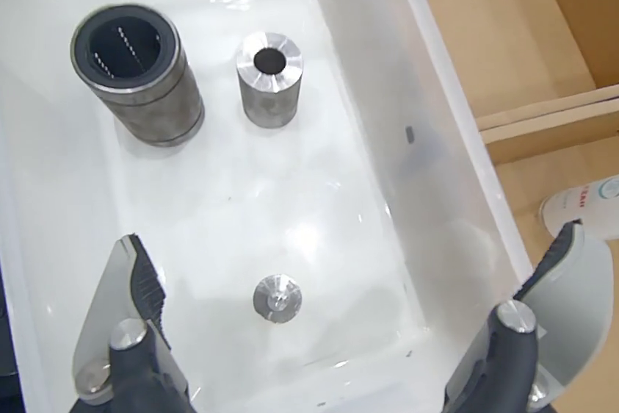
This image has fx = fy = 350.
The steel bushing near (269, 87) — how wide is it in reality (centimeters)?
3 centimeters
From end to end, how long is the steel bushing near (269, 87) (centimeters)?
6 centimeters
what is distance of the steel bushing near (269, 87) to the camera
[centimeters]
19 centimeters
